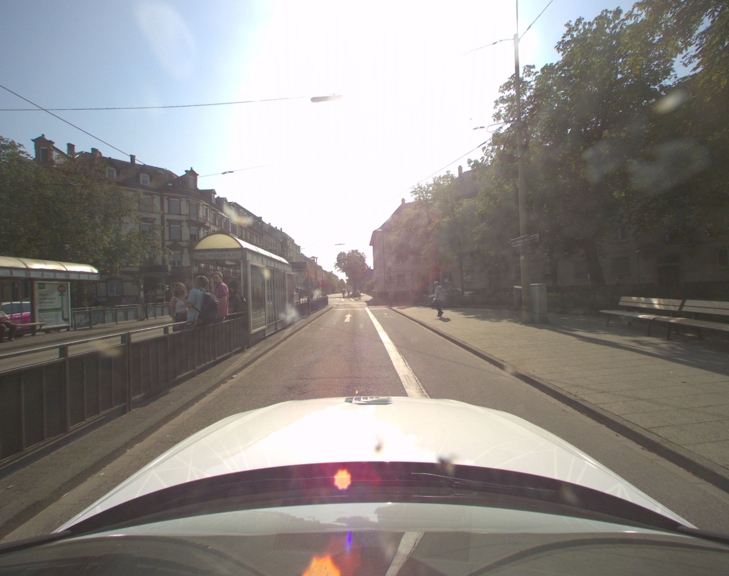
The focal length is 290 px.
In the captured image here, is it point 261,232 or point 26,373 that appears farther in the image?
point 261,232

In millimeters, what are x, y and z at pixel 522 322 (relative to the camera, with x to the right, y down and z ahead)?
(5556, 1208, 10085)

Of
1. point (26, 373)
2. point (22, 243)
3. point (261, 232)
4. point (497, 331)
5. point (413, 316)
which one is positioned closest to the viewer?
point (26, 373)

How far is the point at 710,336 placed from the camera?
6177 millimetres

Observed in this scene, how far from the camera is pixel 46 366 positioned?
656 cm

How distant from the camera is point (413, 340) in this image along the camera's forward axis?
338 inches

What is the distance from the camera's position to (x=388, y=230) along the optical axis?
42613 millimetres

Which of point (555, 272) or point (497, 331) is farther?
point (555, 272)

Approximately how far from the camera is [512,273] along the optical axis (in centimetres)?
3454

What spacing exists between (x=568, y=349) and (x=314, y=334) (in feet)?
24.2

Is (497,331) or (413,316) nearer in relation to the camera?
(497,331)

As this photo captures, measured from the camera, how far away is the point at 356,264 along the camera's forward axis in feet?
240

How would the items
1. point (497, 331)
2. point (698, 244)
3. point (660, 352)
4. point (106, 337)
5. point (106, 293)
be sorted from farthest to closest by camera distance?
1. point (106, 293)
2. point (698, 244)
3. point (106, 337)
4. point (497, 331)
5. point (660, 352)

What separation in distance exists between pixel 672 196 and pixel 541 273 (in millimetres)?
23102

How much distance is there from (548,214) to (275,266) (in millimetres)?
11468

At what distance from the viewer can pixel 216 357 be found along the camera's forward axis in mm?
5658

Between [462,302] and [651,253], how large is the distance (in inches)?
786

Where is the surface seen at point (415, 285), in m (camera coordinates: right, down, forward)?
(7.43, -0.34, 41.81)

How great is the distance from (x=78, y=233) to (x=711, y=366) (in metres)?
31.2

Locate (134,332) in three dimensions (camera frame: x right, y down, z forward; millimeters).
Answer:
(-10448, 1985, 13040)

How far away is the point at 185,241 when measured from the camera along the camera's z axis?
39805 millimetres

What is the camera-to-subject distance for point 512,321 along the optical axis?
1080cm

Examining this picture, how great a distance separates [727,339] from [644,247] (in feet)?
82.9
